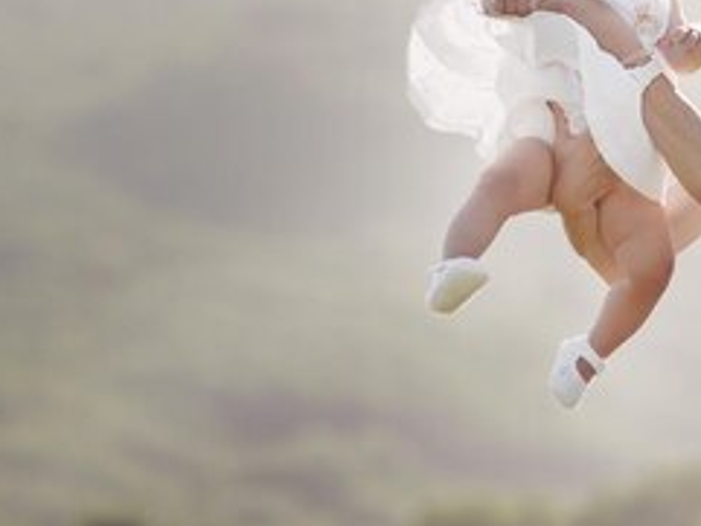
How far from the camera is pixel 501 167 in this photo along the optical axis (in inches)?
479

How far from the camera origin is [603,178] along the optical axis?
479 inches

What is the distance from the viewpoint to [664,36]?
469 inches

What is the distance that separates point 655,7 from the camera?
1180 cm

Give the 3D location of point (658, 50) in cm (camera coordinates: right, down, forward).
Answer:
(85, -58, 1185)

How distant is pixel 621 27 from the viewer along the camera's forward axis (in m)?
11.4

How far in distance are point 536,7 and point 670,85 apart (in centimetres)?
57

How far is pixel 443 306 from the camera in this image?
1162 centimetres

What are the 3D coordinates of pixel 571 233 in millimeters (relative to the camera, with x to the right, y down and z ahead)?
(646, -85, 12616)

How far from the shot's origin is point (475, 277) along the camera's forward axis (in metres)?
11.7

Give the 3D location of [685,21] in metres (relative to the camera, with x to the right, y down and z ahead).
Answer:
(0.94, -0.68, 12.16)

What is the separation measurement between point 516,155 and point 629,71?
36.5 inches

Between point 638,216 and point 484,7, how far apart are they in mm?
1051

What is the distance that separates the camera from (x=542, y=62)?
39.8 feet

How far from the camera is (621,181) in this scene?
12.2 m
